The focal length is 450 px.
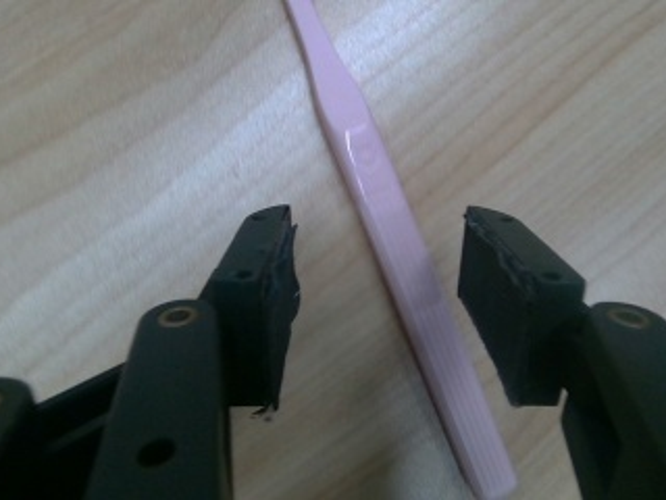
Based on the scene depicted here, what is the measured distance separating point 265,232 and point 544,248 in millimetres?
53

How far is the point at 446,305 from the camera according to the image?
12.2cm

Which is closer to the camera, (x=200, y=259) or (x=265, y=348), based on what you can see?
(x=265, y=348)

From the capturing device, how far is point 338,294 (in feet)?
0.394

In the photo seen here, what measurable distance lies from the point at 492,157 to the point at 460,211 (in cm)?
1.8

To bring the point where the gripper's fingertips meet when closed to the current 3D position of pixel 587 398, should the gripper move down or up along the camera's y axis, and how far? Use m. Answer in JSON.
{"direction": "down", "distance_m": 0.021}

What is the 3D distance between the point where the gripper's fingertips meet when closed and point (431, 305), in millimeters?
21

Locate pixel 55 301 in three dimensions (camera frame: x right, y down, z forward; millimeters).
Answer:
(-68, 12, 112)

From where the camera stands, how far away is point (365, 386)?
120 millimetres

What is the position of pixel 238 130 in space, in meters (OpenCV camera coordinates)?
(-0.024, -0.031, 0.118)

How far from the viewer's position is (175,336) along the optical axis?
0.223 ft

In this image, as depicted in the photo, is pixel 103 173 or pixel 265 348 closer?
pixel 265 348

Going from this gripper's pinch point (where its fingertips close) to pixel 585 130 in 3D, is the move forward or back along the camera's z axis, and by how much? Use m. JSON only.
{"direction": "forward", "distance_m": 0.018}

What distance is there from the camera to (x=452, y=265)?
0.124 meters

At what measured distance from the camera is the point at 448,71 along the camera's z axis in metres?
0.125

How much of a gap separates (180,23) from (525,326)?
109 millimetres

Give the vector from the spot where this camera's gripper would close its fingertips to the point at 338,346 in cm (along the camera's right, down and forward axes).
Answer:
(-1.3, 2.4, 0.9)

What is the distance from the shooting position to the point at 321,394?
0.391 feet

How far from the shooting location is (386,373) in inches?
4.77

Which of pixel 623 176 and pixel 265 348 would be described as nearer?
pixel 265 348

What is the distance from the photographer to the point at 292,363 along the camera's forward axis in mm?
118

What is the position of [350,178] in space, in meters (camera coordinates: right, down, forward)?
(0.005, -0.019, 0.119)

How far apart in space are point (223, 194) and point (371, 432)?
0.074 meters

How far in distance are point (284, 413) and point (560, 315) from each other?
0.075 meters

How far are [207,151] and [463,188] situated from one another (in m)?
0.069
